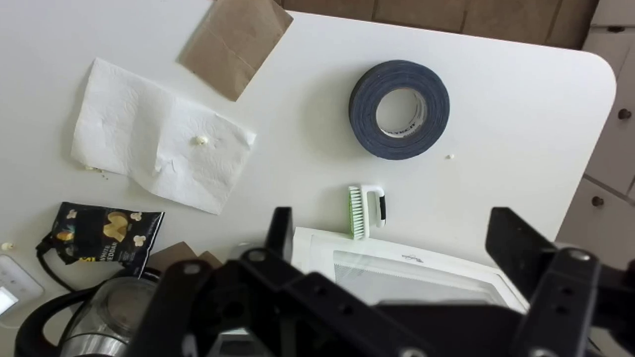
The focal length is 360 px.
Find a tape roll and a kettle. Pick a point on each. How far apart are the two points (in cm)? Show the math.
Tape roll: at (399, 108), depth ≈ 60.7 cm
Kettle: at (106, 317), depth ≈ 60.7 cm
Offset in the image plane ≈ 59.8 cm
Depth offset = 60.7 - 60.7 = 0.0 cm
Total distance = √(offset in the image plane² + depth offset²) = √(59.8² + 0.0²) = 59.8 cm
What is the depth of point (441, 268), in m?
0.658
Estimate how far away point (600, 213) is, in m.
1.058
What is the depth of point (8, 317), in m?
0.761
